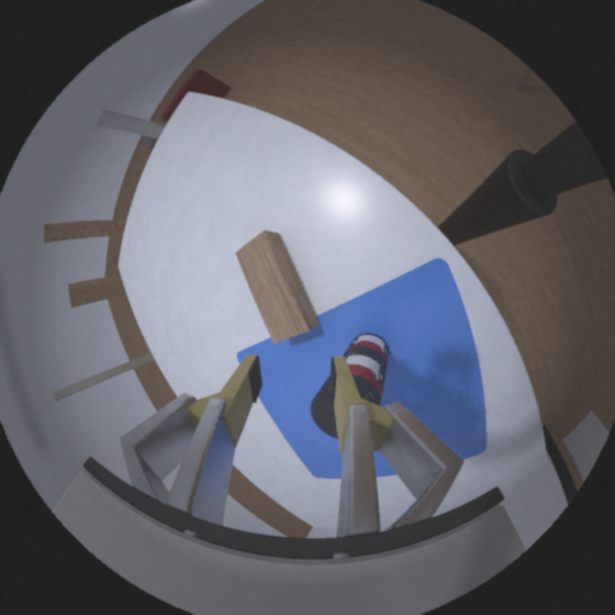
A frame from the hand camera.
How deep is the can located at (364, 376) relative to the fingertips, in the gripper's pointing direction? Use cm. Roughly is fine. 3 centimeters
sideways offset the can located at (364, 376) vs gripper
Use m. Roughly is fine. right 0.05 meters
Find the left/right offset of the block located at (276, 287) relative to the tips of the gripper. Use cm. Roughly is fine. left 3 centimeters
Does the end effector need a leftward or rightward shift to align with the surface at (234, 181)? left
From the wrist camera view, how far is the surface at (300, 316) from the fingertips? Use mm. 128 millimeters
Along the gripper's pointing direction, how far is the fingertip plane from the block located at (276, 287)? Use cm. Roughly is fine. 14 centimeters
